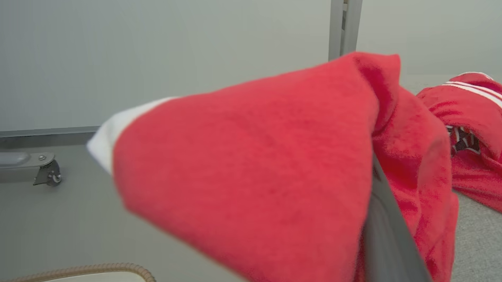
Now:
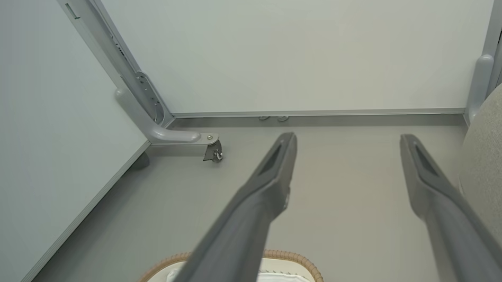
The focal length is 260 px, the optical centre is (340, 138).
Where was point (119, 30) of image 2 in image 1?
out of view
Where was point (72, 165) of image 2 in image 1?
out of view
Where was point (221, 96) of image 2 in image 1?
[60, 110]
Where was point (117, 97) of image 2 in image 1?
out of view
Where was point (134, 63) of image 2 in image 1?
out of view
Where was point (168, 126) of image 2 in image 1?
out of view
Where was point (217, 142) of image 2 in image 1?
[52, 163]
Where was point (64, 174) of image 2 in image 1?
out of view
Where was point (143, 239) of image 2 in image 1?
out of view
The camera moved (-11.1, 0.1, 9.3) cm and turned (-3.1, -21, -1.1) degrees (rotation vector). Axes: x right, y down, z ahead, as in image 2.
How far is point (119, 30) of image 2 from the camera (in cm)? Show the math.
In image 1: out of view, so can't triangulate
Depth ≈ 70.6 cm
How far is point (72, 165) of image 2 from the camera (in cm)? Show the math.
In image 1: out of view, so can't triangulate
Depth ≈ 56.5 cm
